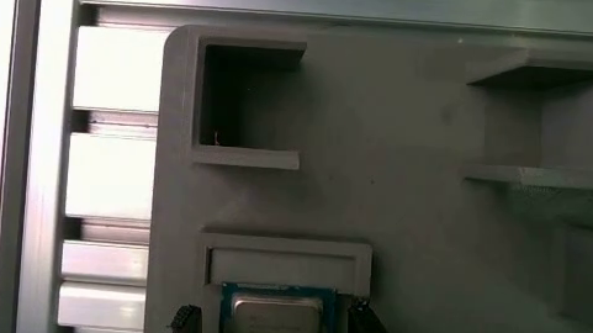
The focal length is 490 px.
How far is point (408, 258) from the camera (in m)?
0.17
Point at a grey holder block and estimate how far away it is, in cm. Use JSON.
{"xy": [561, 110], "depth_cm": 15.8}
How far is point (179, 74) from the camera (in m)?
0.17
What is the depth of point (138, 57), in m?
0.18
